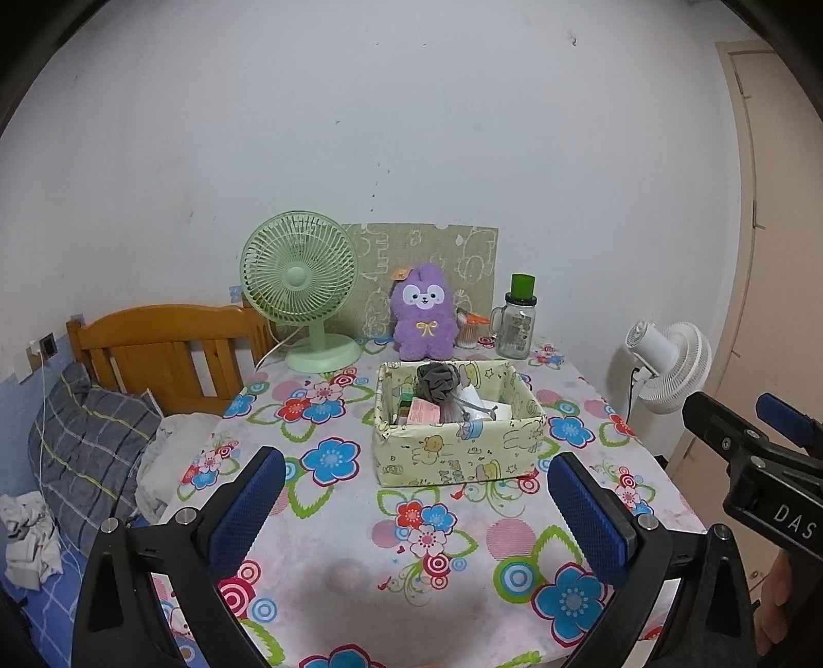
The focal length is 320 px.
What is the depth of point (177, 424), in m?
0.586
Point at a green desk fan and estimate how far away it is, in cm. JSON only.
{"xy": [304, 286], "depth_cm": 51.0}
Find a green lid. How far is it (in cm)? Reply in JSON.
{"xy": [522, 287], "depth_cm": 63.4}
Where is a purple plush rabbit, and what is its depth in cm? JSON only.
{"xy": [424, 312], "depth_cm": 66.4}
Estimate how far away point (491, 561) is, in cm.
27.0
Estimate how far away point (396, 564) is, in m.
0.271
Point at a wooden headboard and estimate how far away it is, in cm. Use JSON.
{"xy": [159, 349], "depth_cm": 72.7}
